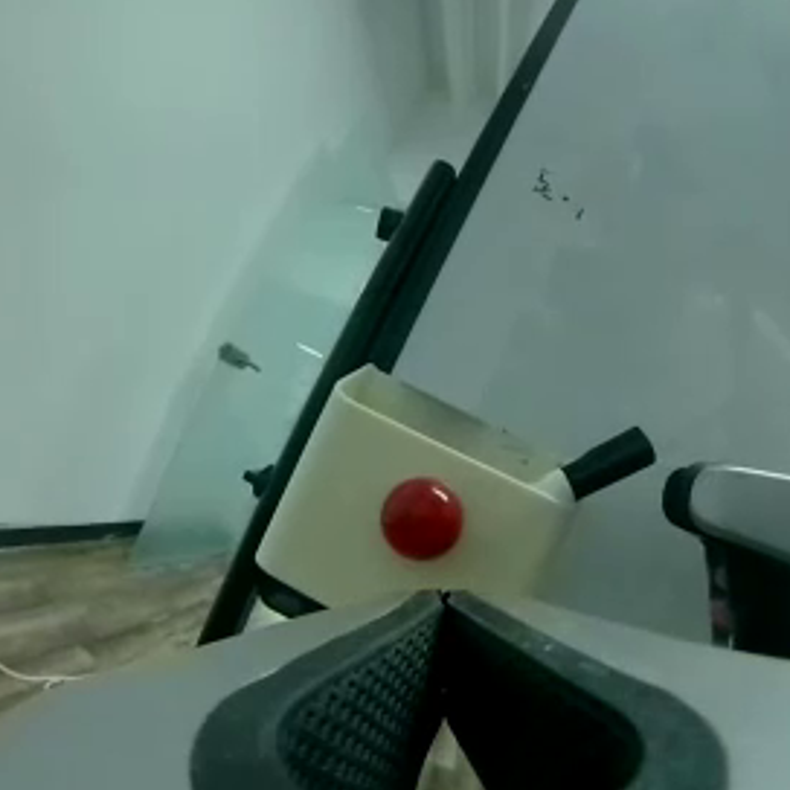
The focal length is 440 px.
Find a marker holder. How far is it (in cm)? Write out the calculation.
Location: (367, 445)
Endpoints: (300, 461), (536, 579)
Apparent size = √((536 − 300)² + (579 − 461)²) = 264 px
Actual size ≈ 11.0 cm
Depth = focal length × actual size ÷ apparent size = 440 × 11.0 ÷ 264 = 18.3 cm
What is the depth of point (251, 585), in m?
0.251
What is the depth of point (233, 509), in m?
2.328
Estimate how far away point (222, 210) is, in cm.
166.0
